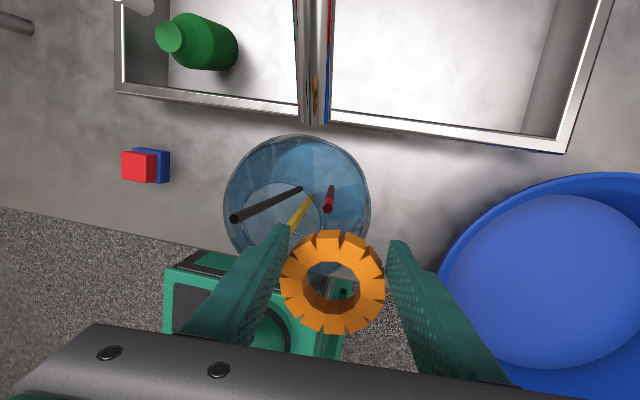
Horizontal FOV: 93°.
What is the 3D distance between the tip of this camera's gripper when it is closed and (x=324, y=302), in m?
0.04

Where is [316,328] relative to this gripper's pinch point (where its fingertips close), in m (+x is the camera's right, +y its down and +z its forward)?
(-0.014, 0.056, 0.003)

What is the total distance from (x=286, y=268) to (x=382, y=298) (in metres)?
0.07

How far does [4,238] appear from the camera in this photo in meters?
1.85

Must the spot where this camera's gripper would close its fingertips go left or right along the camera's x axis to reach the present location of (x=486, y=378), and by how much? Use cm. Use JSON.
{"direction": "right", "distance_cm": 3.6}

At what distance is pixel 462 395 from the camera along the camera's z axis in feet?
0.22

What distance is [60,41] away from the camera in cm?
57.4

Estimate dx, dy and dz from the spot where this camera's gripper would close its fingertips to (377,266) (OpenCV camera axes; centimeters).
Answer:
(2.4, 0.9, -1.5)

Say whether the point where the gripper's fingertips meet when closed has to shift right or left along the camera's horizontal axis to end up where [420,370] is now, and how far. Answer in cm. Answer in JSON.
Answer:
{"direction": "right", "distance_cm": 2.7}

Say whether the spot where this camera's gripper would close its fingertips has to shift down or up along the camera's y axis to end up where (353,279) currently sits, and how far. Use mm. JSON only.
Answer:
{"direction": "down", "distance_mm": 115}

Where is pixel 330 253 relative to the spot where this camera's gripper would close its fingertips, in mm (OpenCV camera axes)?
(-5, 1, -12)

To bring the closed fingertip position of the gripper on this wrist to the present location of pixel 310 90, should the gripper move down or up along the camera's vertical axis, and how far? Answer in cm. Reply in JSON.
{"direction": "up", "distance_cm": 11.8}

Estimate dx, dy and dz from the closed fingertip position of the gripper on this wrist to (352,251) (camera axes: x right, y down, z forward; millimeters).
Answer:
(8, 0, -15)

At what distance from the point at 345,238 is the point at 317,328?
0.223ft

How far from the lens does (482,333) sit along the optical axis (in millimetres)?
532

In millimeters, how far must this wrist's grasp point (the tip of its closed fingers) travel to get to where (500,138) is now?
300

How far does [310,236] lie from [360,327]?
0.07 metres

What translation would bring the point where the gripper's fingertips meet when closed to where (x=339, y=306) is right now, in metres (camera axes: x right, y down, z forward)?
(0.002, 0.042, 0.007)

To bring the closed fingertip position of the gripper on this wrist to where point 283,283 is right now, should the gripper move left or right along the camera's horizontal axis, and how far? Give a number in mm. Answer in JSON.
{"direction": "left", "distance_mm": 37}

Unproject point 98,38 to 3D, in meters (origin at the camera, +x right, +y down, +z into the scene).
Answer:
(-0.409, -0.298, 0.559)
